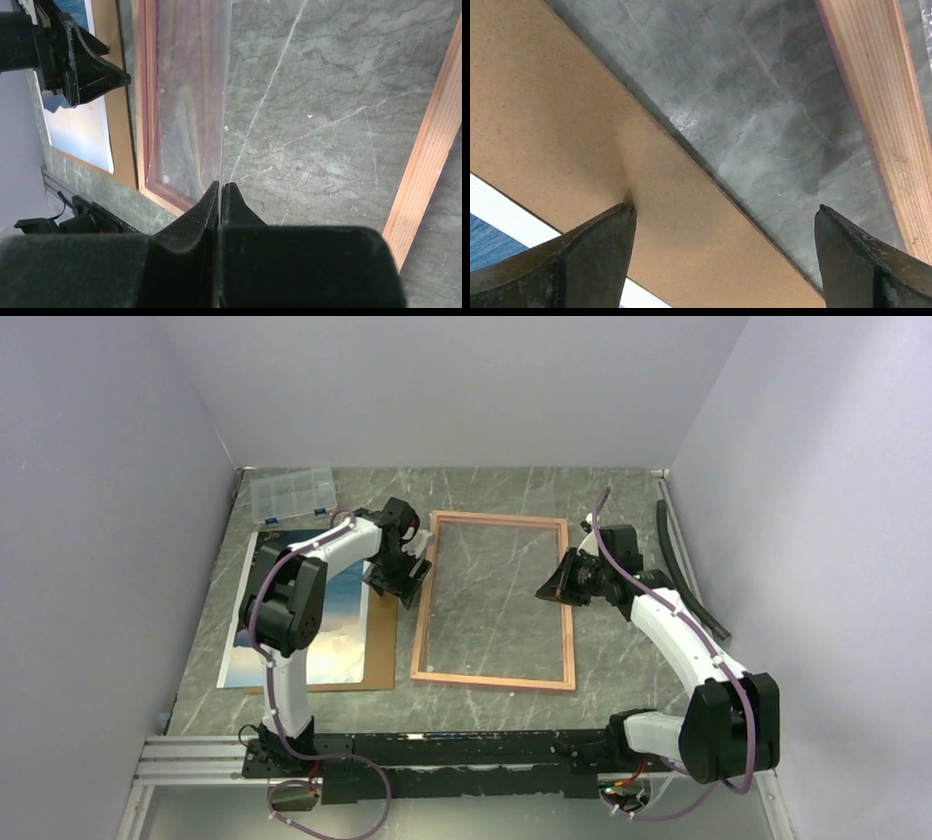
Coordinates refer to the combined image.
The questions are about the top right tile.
Operator: which way to nudge the arm for the backing board at (x=489, y=106), left or right
Robot: Left.
Operator: Tell me the distance from the viewpoint to the backing board at (x=489, y=106). In centimetres, please.
Robot: 12.2 centimeters.
